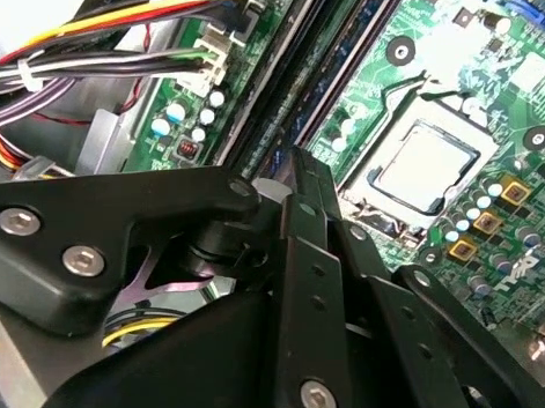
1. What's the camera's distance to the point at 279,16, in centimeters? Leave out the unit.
17.9
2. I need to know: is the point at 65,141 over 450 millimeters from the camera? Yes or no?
No
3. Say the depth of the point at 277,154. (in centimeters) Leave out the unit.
20.0
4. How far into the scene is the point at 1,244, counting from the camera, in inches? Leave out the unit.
2.7
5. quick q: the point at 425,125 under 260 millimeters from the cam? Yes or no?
Yes
